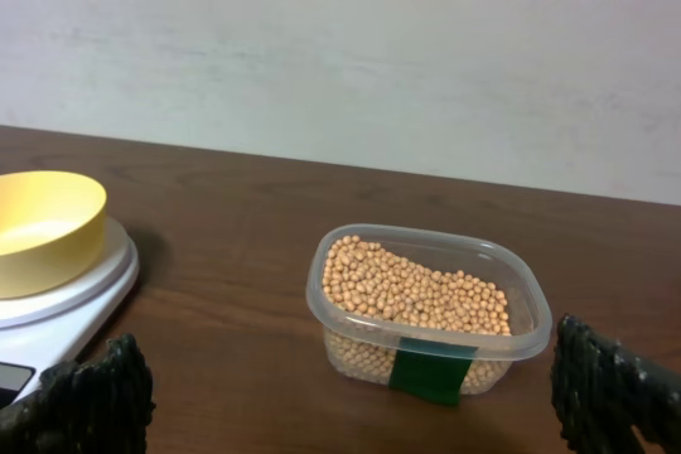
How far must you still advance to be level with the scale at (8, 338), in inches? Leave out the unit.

5.5

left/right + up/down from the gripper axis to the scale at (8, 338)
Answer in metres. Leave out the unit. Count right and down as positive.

(-0.221, 0.109)

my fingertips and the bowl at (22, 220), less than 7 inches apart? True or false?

False.

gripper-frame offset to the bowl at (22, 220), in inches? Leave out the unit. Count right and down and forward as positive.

(-10.3, 2.5, 9.1)

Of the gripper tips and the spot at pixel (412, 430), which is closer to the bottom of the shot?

The spot at pixel (412, 430).

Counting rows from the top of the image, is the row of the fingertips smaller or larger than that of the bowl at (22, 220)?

Larger.

